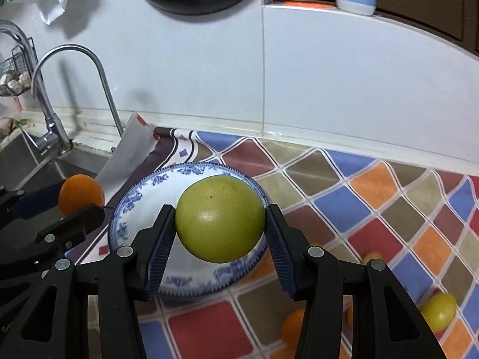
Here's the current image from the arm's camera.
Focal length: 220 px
The width across the big yellow-green fruit at (219, 216) works out to four centimetres.
Checking the smaller orange at (80, 191) against the big yellow-green fruit at (219, 216), the one with less depth is the big yellow-green fruit.
The curved faucet at (69, 47) appears at a camera distance of twenty-three centimetres.
